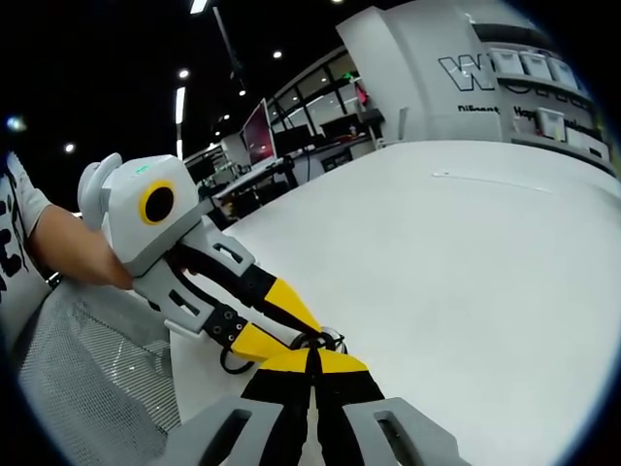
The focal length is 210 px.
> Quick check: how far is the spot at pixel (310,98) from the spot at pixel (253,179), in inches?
Straight line: 145.7 in.
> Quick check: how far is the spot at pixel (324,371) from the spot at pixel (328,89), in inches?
Straight line: 157.3 in.
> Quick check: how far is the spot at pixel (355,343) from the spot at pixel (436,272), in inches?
Straight line: 4.0 in.
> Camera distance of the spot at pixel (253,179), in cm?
66.2 cm.
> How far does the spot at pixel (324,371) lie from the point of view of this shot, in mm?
Somewhere near 81 mm.
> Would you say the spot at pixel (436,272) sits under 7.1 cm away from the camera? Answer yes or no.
No
